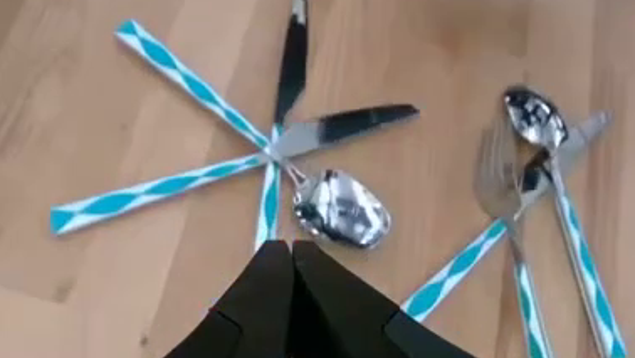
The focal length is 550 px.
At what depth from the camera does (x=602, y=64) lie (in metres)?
0.408

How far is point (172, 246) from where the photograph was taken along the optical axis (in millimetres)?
294

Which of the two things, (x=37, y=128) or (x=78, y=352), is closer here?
(x=78, y=352)

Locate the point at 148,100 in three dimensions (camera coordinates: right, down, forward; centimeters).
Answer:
(-10.2, -4.8, 31.9)

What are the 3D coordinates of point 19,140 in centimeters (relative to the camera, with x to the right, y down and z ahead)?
(-17.1, -2.2, 29.3)

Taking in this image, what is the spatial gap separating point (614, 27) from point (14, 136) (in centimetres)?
41.6

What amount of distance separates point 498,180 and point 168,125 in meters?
0.206

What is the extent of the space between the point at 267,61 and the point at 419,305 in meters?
0.173

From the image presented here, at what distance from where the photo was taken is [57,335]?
0.870 feet

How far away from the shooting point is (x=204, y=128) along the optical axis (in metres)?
0.321

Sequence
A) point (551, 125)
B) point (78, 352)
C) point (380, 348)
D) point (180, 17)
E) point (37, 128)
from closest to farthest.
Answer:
point (380, 348) → point (78, 352) → point (37, 128) → point (180, 17) → point (551, 125)

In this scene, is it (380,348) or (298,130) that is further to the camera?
(298,130)

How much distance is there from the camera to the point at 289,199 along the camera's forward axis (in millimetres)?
319

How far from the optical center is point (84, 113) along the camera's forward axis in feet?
1.008

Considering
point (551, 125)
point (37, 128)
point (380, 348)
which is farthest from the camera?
point (551, 125)

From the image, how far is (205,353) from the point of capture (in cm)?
6.1

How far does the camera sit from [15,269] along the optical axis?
270 millimetres

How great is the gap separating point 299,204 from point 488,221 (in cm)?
11.7

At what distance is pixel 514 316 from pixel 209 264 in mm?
177

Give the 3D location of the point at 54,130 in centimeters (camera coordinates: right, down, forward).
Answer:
(-15.3, -2.8, 30.0)

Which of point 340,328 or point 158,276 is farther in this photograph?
point 158,276

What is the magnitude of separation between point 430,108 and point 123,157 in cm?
19.6

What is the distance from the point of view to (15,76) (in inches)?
11.99
